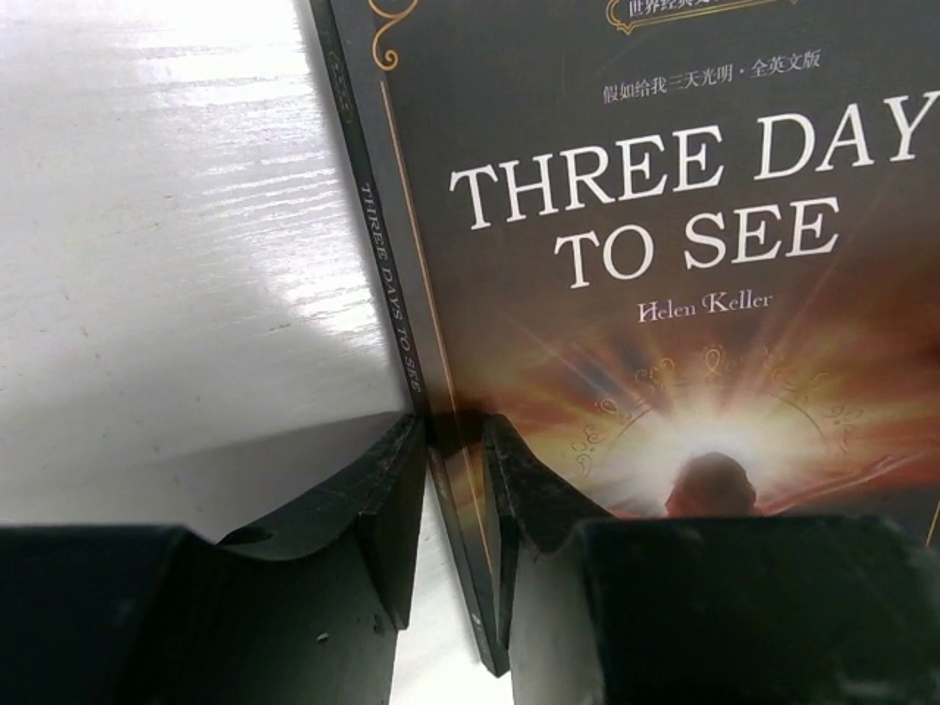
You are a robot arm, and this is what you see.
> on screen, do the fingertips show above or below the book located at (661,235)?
below
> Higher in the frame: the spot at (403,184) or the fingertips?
the spot at (403,184)
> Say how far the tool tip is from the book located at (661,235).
6.8 centimeters
